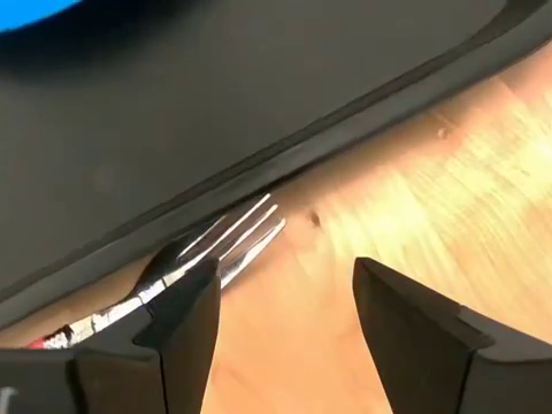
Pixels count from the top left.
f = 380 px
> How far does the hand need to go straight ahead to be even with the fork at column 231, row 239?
2.6 centimetres
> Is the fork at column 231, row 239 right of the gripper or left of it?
left
